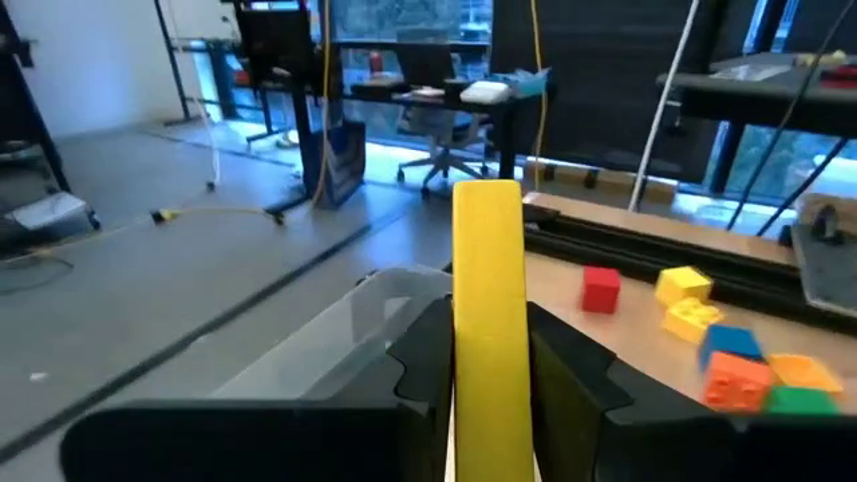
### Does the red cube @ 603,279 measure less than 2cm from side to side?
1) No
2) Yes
1

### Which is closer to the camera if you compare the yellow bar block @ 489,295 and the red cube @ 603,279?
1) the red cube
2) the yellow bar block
2

